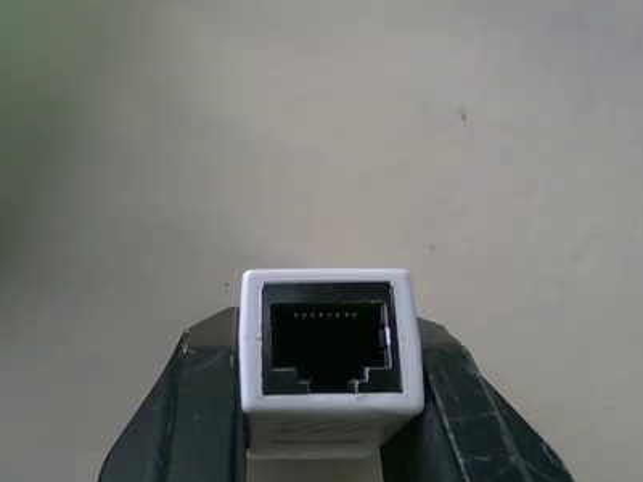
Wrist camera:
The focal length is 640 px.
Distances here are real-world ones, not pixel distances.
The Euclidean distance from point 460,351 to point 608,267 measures 4.7 centimeters.
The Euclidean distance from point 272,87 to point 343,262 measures 3.6 centimeters.
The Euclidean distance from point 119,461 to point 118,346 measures 3.9 centimeters.
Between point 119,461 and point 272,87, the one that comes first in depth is point 119,461.
